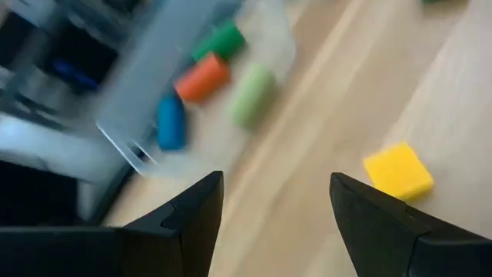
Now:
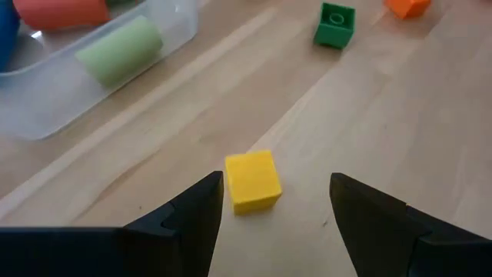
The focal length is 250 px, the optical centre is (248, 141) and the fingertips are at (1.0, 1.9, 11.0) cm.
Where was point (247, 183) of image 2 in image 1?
[392, 179]
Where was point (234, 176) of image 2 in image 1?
[376, 175]
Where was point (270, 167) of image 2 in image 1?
[410, 159]
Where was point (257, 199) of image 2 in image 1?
[406, 193]
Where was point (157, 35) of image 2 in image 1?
[269, 72]
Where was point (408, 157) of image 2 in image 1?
out of view
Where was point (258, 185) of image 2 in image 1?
[403, 179]
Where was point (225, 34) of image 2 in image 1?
[322, 40]
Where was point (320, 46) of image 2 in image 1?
[434, 3]
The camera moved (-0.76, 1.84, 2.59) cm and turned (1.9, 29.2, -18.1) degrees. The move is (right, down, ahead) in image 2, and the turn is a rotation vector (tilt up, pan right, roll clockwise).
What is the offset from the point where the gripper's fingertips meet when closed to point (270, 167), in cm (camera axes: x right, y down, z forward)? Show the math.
Match in image 1: (410, 159)
Lens distortion: small
Corrected for the turn = (410, 159) rotated by (-1.9, -29.2, 18.1) degrees = (254, 188)
Shift in y = 188 - 167 = 21 px
Pixels from centre = 188 - 141 = 47 px
Depth = (focal length * move down - pixels from centre * move ahead) / shift = (250 * 1.84 - 47 * 2.59) / 21 = (460 - 121.73) / 21 = 338.27 / 21 = 16.1 cm
Right of the camera = (x - centre x) * depth / focal length = (270 - 248) * 16.1 / 250 = 1.4 cm
Down from the camera = (y - centre y) * depth / focal length = (167 - 141) * 16.1 / 250 = 1.7 cm
From the fingertips = (right, down, depth) - fingertips = (1.4, 1.7, 16.1) - (1.0, 1.9, 11.0) = (0.4, -0.2, 5.1) cm
Between the fingers? no
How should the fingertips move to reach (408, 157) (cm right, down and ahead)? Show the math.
Match in image 1: out of view, so can't triangulate
Depth ~ 19.4 cm
Right of the camera ~ 12.6 cm
Down from the camera ~ 1.3 cm
From the fingertips = (right, down, depth) - fingertips = (12.6, 1.3, 19.4) - (1.0, 1.9, 11.0) = (11.6, -0.6, 8.4) cm
Between the fingers? no
